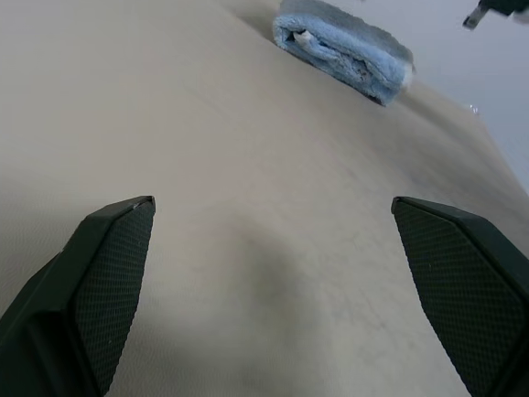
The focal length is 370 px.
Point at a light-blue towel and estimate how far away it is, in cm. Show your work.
Position in the image: (350, 49)
Opposite edges: (280, 9), (407, 81)
Apparent size = sqrt((407 - 280)**2 + (81 - 9)**2) = 146 px
Physical size ~ 15.5 cm
Distance from the camera = focal length * physical size / apparent size = 370 * 15.5 / 146 = 39.3 cm
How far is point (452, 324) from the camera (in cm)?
7.6
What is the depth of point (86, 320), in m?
0.063
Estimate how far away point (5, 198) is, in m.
0.111
